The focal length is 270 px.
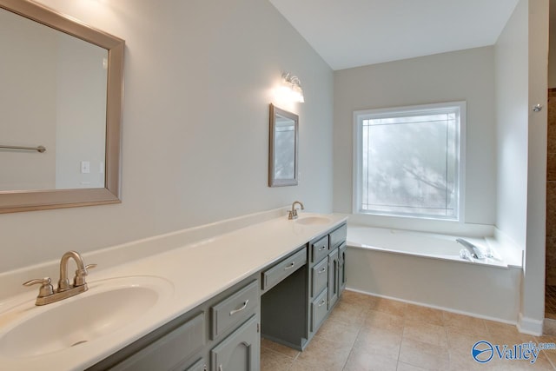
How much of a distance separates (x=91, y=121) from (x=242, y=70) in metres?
1.14

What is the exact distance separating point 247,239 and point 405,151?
2.71m

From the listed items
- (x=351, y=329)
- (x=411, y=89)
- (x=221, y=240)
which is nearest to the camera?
(x=221, y=240)

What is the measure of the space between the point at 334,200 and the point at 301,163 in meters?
1.20

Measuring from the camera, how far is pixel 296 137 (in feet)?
8.78

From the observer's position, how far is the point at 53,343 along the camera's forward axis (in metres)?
0.81

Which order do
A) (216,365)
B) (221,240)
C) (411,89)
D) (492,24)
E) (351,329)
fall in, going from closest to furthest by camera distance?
1. (216,365)
2. (221,240)
3. (351,329)
4. (492,24)
5. (411,89)

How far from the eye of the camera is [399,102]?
11.3 ft

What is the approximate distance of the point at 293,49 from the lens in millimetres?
2639

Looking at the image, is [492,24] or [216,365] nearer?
[216,365]

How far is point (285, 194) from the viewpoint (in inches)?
100

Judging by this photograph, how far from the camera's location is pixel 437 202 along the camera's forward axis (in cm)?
334

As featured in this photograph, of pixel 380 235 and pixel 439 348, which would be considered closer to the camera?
pixel 439 348

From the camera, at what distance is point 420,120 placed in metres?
3.40

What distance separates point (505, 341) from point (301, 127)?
2417mm

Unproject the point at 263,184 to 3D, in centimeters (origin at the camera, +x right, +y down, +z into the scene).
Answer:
(-12, -1, 222)

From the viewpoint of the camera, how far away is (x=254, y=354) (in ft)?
4.00

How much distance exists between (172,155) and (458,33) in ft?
9.99

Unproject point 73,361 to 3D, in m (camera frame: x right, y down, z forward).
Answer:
(-0.44, 0.38, 0.58)

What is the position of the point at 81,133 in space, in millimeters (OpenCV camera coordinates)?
(-762, -202, 1045)

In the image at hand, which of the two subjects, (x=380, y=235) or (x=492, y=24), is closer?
(x=492, y=24)

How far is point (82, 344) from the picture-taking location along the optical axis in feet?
2.08

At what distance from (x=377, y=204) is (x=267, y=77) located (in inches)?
92.4
